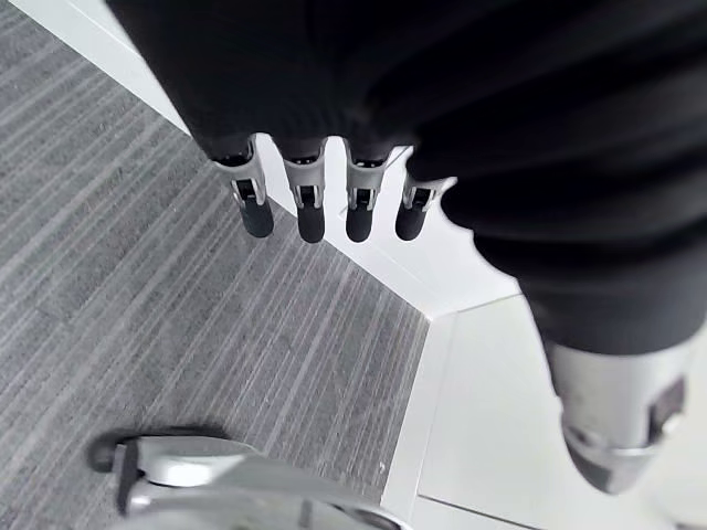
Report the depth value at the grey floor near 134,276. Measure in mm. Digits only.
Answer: 555
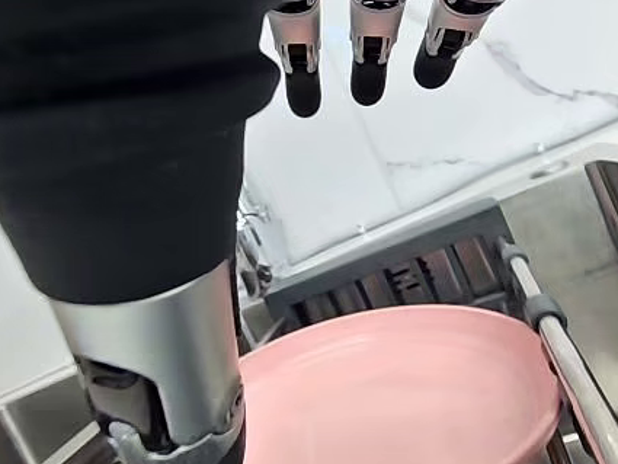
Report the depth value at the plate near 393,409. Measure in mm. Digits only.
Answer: 245
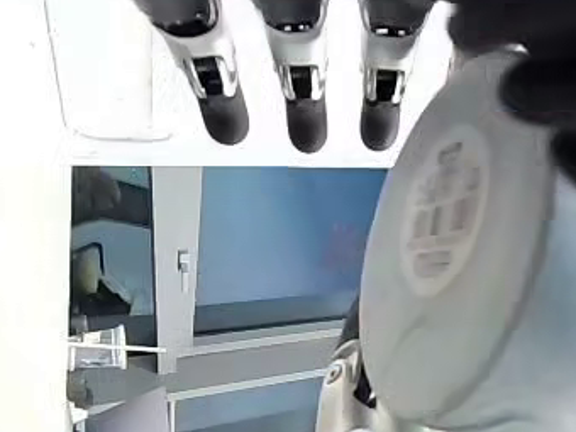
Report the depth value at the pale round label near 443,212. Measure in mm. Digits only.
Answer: 122
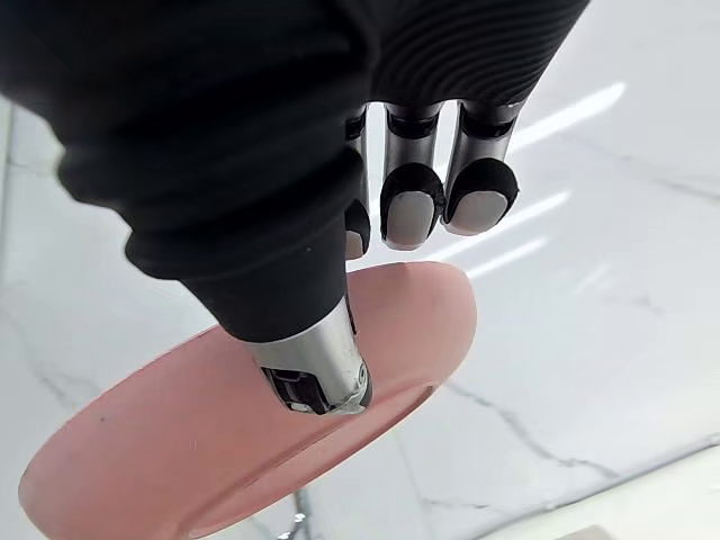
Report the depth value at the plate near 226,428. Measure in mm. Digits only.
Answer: 124
